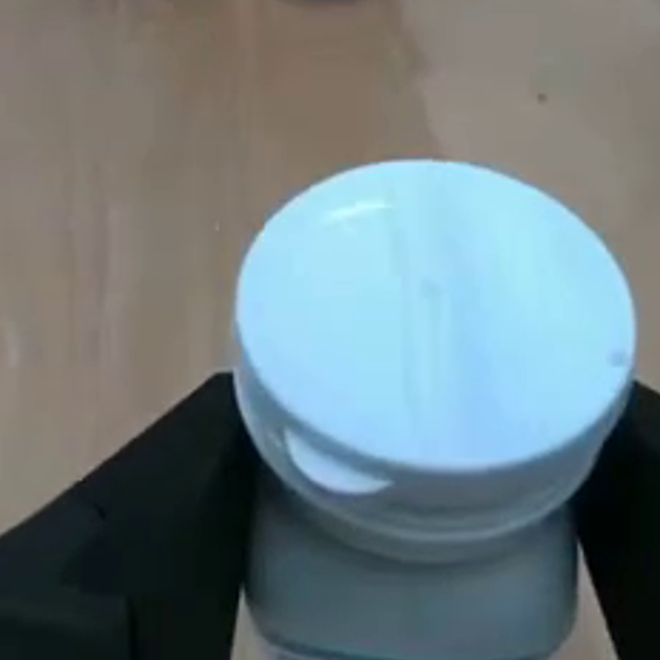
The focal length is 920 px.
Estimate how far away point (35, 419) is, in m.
0.200
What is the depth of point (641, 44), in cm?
30.6
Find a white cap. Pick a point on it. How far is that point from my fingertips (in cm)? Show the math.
Where the fingertips would meet: at (402, 406), depth ≈ 10.9 cm
White cap: at (433, 300), depth ≈ 9.0 cm
Ahead = object depth - fingertip depth = 9.0 - 10.9 = -1.9 cm
Right of the fingertips ≈ 0.1 cm
Down from the fingertips ≈ -1.4 cm
Distance = sqrt(ahead^2 + right^2 + down^2) = sqrt((-1.9)^2 + 0.1^2 + (-1.4)^2) = 2.4 cm
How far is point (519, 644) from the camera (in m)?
0.093
